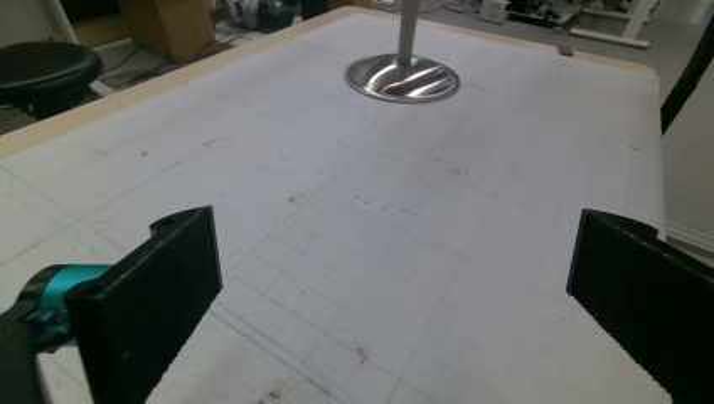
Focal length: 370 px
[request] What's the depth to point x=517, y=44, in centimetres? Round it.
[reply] 60 cm
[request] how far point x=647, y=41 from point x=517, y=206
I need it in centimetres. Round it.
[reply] 322 cm
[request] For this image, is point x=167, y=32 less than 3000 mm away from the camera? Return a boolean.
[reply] True
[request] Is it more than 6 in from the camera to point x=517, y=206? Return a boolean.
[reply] True
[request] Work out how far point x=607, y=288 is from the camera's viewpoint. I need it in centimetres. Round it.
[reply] 8 cm
